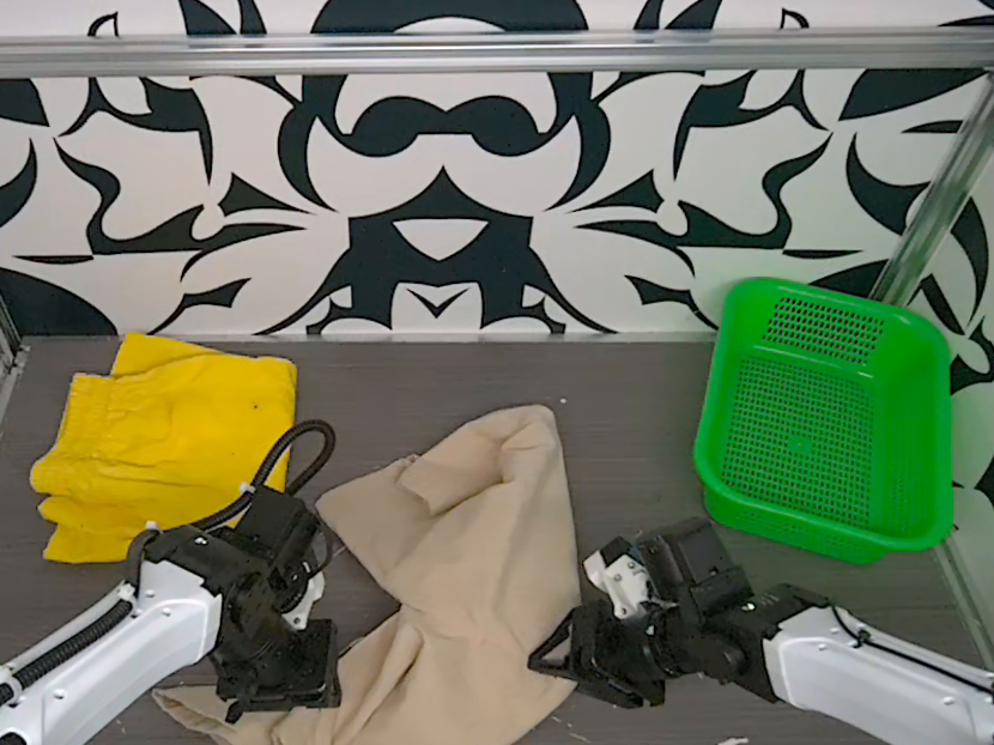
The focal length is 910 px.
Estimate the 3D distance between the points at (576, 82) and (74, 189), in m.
0.604
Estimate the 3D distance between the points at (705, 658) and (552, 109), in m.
0.648
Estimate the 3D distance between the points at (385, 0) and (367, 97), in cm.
11.9
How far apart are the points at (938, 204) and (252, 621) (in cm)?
98.2
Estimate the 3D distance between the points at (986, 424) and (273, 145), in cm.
88.0
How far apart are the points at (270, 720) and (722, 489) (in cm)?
53.2
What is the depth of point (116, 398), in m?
1.111
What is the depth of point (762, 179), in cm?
111.3
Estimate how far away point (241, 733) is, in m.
0.821
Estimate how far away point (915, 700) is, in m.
0.530
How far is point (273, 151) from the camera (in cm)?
107.3
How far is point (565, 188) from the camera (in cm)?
111.7
